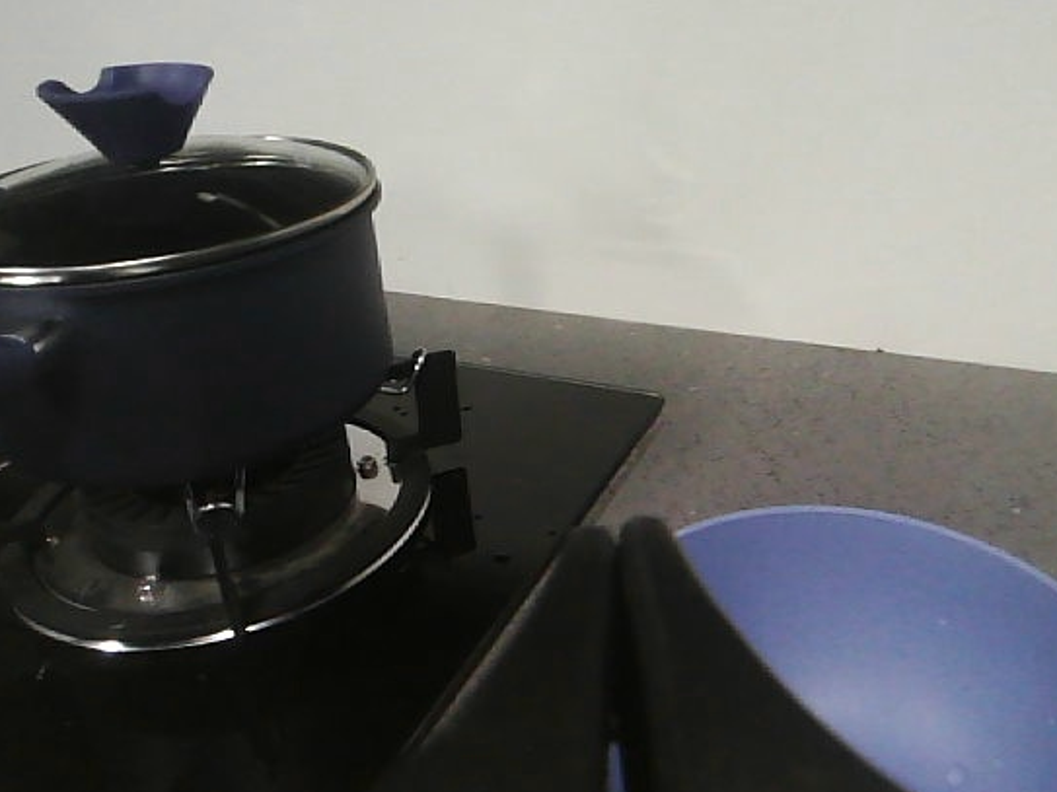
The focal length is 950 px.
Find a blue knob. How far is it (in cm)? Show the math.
Pixel: (127, 106)
Opposite edges: (125, 65), (125, 164)
Size in the image = 164 - 65 = 99 px
Actual size: about 3.8 cm
Distance from the camera = focal length * actual size / size in the image = 950 * 3.8 / 99 = 36.5 cm
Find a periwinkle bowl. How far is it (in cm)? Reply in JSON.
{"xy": [927, 676], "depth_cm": 30.2}
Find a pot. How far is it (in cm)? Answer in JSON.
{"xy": [178, 345], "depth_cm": 32.5}
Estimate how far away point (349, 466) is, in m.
0.428
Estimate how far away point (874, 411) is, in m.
0.517
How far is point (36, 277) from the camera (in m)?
0.306
